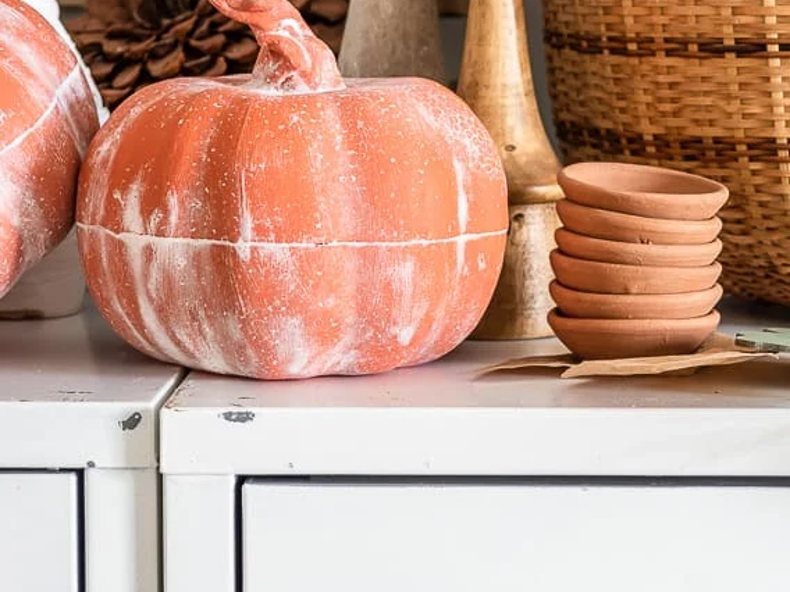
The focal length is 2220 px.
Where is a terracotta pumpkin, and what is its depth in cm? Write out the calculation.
Position in the image: (291, 213)
Opposite edges: (81, 198), (504, 227)
Apparent span = sqrt((504 - 81)^2 + (227 - 198)^2) = 424 px
Actual span ≈ 15.6 cm
Distance = focal length * actual span / apparent span = 2220 * 15.6 / 424 = 81.7 cm
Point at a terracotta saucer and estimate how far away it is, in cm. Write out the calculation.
Position in the image: (632, 335)
Opposite edges: (557, 335), (712, 332)
Apparent span = sqrt((712 - 557)^2 + (335 - 332)^2) = 155 px
Actual span ≈ 6.0 cm
Distance = focal length * actual span / apparent span = 2220 * 6.0 / 155 = 85.9 cm
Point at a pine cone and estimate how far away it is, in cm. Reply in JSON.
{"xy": [192, 20], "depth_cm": 102.2}
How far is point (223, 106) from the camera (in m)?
0.82
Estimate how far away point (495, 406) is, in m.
0.81
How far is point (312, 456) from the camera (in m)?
0.80
